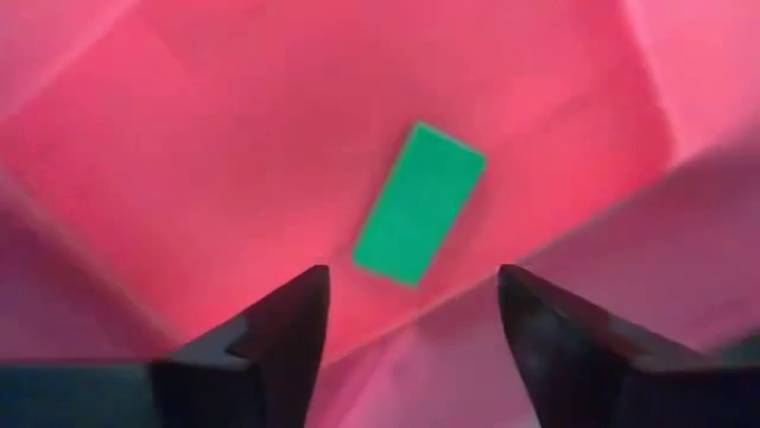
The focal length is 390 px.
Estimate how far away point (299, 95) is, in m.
0.151
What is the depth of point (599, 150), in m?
0.158
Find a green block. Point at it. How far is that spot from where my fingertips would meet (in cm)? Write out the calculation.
Where the fingertips would meet: pixel (418, 284), depth ≈ 11.0 cm
Green block: pixel (439, 167), depth ≈ 15.0 cm
Forward = object depth − fingertip depth = 15.0 − 11.0 = 4.0 cm
Right of the fingertips ≈ 1.2 cm
Down from the fingertips ≈ -3.9 cm
Straight-line distance = √(forward² + right² + down²) = √(4.0² + 1.2² + (-3.9)²) = 5.7 cm
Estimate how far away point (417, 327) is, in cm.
18.1
